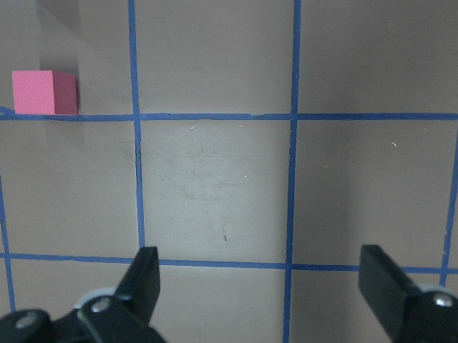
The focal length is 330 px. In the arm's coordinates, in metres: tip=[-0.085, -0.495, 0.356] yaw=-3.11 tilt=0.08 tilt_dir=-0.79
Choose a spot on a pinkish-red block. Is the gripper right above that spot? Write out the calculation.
Pinkish-red block: pixel (41, 92)
Where the gripper would land: (261, 161)
Gap right in the picture ≈ -0.302 m
Gap up in the picture ≈ 0.107 m
Picture right, in the arm's axes = (cos(yaw), sin(yaw)) = (cos(-3.11), sin(-3.11)) = (-1.000, -0.032)
Picture up, in the arm's axes = (-sin(yaw), cos(yaw)) = (0.032, -1.000)
Move = gap right × picture right + gap up × picture up = -0.302 × (-1.000, -0.032) + 0.107 × (0.032, -1.000) = (0.305, -0.097) m
Target = tip + move = (-0.085, -0.495) + (0.305, -0.097) = (0.220, -0.592) m
Distance to move = √(0.305² + (-0.097)²) = 0.320 m
Lined up (within 0.02 m)? 0.320 ≥ 0.02, so no
